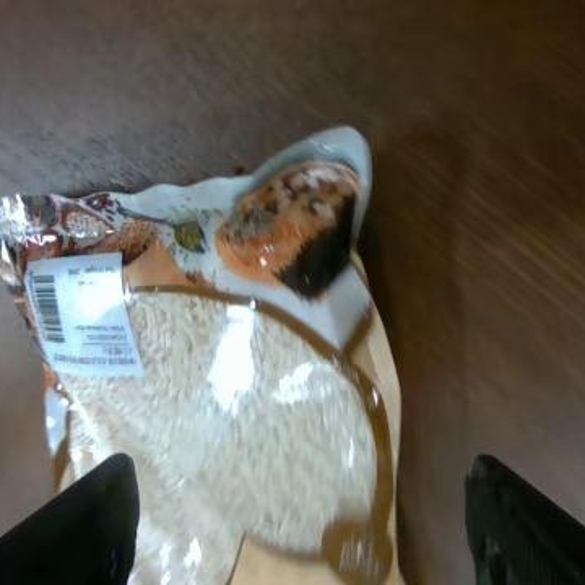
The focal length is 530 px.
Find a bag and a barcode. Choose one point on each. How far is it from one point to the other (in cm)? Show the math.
Bag: pixel (187, 286), depth ≈ 13.4 cm
Barcode: pixel (46, 303), depth ≈ 16.4 cm
Offset in the image plane ≈ 5.1 cm
Depth offset = 16.4 − 13.4 = 3.0 cm
Total distance = √(offset in the image plane² + depth offset²) = √(5.1² + 3.0²) = 5.9 cm
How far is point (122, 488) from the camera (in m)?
0.088
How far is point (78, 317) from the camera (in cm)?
15.9
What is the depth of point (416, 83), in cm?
12.5
